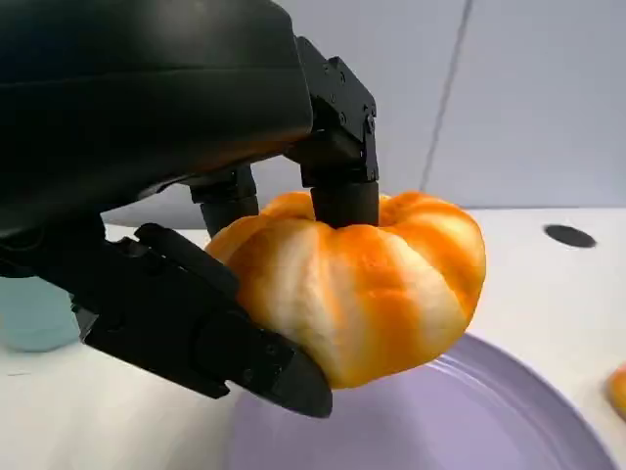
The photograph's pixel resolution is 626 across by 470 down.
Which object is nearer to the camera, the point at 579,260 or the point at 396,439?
the point at 396,439

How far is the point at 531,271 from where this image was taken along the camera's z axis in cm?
38.7

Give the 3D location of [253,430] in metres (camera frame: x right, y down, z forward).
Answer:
(-0.035, 0.107, 0.210)

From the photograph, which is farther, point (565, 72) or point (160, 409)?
point (565, 72)

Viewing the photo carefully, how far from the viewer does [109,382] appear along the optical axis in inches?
9.63

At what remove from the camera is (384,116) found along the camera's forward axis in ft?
1.348

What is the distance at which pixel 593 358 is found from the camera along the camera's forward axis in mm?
288

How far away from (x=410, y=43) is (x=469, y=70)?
7.3 centimetres

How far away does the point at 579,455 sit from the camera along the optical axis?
20.6 centimetres

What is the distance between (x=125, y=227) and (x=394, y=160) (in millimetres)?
308

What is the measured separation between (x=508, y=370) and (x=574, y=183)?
0.373 m

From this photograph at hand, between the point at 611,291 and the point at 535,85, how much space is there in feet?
0.756

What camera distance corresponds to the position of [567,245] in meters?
0.438

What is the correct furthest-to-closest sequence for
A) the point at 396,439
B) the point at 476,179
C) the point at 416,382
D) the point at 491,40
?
1. the point at 476,179
2. the point at 491,40
3. the point at 416,382
4. the point at 396,439

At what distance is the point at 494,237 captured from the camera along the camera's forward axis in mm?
444

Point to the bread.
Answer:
(357,283)

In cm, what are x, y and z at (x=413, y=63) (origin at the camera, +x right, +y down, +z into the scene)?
(9.5, -17.5, 38.5)

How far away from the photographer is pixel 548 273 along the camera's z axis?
15.17 inches

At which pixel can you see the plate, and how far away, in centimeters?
[469, 421], 23.2 centimeters
